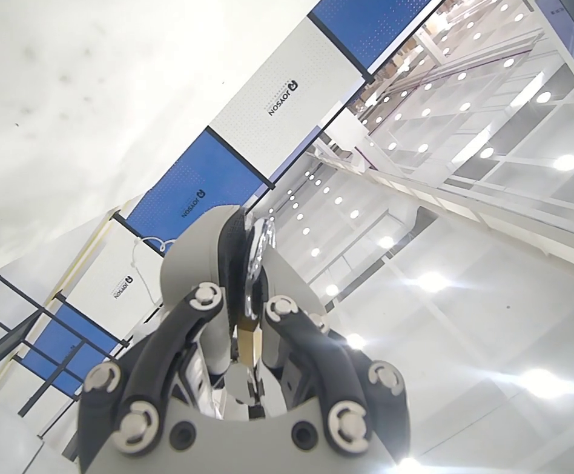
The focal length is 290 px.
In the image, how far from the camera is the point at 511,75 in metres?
8.916

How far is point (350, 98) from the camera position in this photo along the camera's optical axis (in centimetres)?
296.0

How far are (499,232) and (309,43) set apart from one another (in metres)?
7.578

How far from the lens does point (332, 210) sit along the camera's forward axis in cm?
1225.8

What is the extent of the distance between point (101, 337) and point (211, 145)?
3.299 metres

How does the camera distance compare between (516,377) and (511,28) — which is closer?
(516,377)

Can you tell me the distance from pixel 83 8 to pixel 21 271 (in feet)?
10.014

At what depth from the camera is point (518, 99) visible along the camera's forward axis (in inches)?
328.46

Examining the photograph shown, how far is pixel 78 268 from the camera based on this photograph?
3.730 m

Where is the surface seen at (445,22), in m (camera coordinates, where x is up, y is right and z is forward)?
(8.238, 6.142, 11.357)

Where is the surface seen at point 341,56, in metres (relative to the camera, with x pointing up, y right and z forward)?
(1.737, 0.524, 2.822)

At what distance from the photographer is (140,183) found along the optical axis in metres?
0.482

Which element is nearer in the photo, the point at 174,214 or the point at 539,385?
the point at 174,214

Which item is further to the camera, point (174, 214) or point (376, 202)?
point (376, 202)

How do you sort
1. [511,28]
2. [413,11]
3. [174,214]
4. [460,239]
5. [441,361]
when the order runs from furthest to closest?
[511,28]
[460,239]
[441,361]
[174,214]
[413,11]

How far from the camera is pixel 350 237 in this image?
36.228 feet

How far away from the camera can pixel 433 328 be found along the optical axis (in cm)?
797.6

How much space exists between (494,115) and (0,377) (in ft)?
41.549

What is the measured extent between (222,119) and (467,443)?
8.014 meters

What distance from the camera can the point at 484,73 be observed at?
9729mm

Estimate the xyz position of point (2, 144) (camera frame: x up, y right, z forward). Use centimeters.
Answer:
(4.9, -14.8, 12.8)

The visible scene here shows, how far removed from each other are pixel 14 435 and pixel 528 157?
10125mm

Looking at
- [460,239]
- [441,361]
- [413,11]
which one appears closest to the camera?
[413,11]
